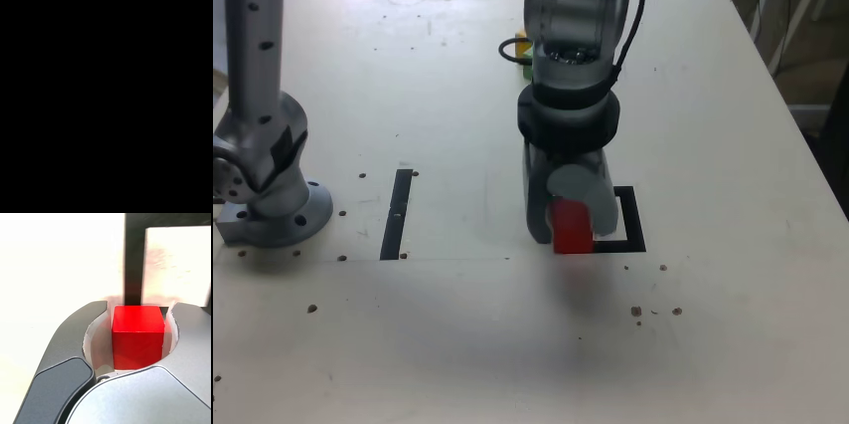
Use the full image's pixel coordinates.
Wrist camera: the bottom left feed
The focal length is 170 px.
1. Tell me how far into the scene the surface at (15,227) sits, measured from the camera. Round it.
14 cm.
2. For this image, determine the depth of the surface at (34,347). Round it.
21 cm.
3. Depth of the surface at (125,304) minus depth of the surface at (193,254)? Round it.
3 cm.
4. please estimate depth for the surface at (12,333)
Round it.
20 cm.
